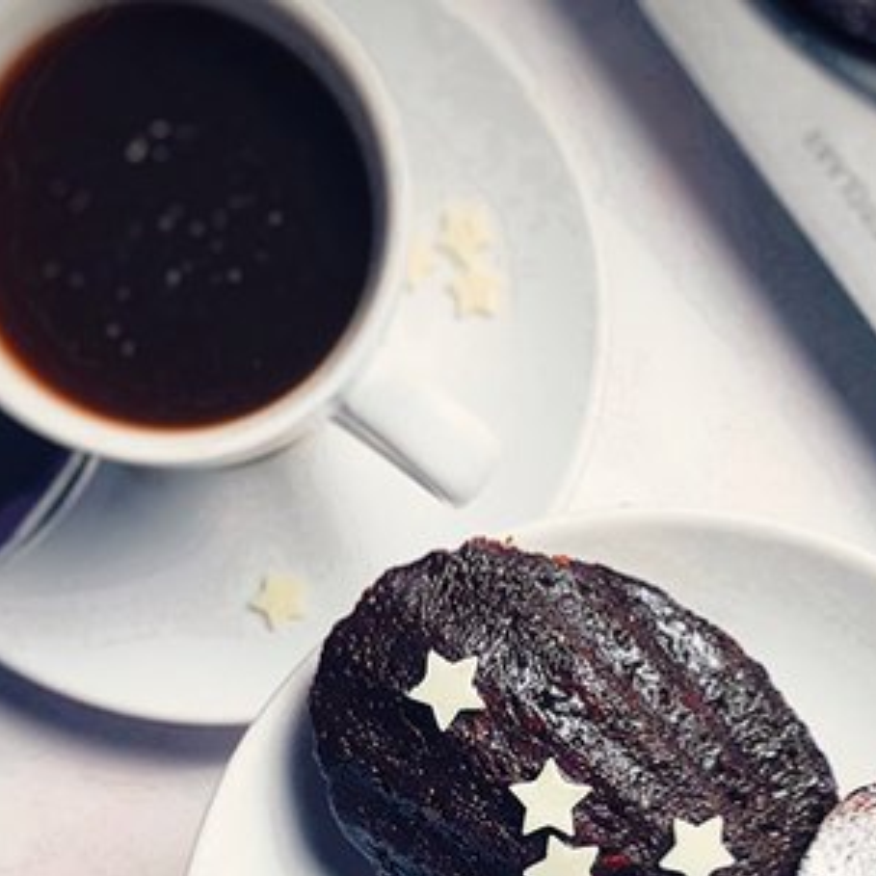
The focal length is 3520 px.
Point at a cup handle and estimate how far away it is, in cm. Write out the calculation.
Pixel: (420, 432)
Endpoints: (354, 385), (487, 478)
Apparent size = sqrt((487 - 354)**2 + (478 - 385)**2) = 162 px
Physical size ~ 2.3 cm
Distance = focal length * physical size / apparent size = 3520 * 2.3 / 162 = 50.0 cm
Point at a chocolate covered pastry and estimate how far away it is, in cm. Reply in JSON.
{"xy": [565, 767], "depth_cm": 47.3}
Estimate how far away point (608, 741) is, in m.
0.473
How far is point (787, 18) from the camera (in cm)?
54.5
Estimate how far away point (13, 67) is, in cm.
50.7
